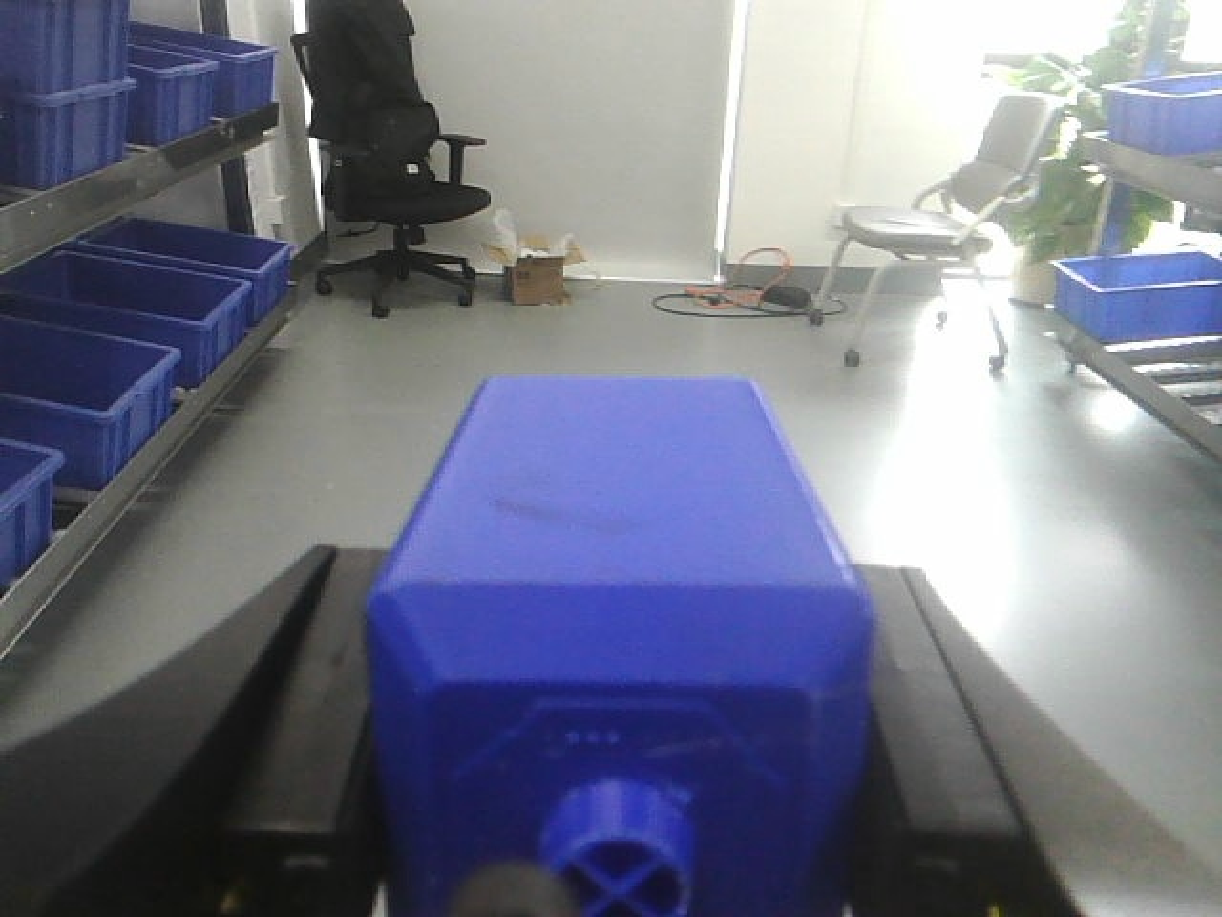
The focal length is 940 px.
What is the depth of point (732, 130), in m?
3.662
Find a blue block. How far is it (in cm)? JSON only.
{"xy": [611, 480], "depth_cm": 9.5}
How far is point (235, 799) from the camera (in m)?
0.076
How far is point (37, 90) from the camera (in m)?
1.488
